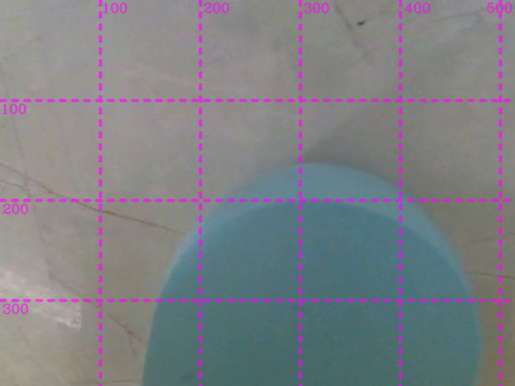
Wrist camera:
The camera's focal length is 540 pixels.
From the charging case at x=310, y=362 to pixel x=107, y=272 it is 0.04 meters.
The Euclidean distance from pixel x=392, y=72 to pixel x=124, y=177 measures 0.04 meters.
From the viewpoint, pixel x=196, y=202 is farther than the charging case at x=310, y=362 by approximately 0.02 meters.
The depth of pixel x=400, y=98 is 0.08 meters.
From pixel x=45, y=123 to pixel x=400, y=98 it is 0.05 meters.
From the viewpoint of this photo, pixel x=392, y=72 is 0.08 meters away.
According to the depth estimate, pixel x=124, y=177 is 0.09 meters from the camera.
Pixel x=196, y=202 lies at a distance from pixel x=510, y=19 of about 0.05 meters.
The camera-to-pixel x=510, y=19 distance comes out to 0.07 meters.
